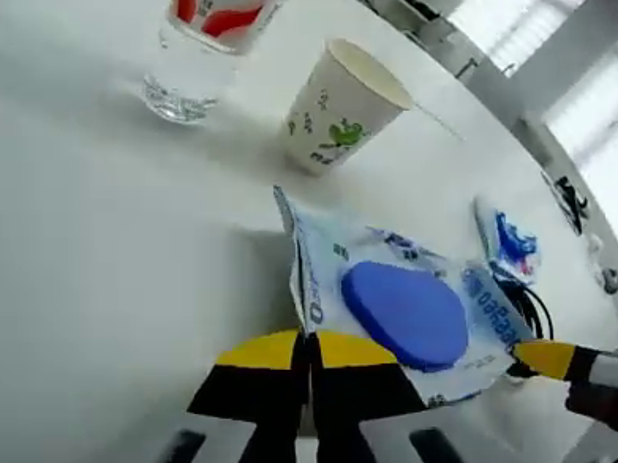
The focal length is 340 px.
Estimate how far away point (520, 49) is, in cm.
287.9
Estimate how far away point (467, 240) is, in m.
0.337
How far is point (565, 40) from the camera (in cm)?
237.3
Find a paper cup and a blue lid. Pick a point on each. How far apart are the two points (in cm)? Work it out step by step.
Paper cup: at (350, 98), depth ≈ 19.3 cm
Blue lid: at (410, 312), depth ≈ 18.1 cm
Offset across the image ≈ 13.1 cm
Depth offset = 19.3 - 18.1 = 1.2 cm
Total distance = √(offset across the image² + depth offset²) = √(13.1² + 1.2²) = 13.2 cm
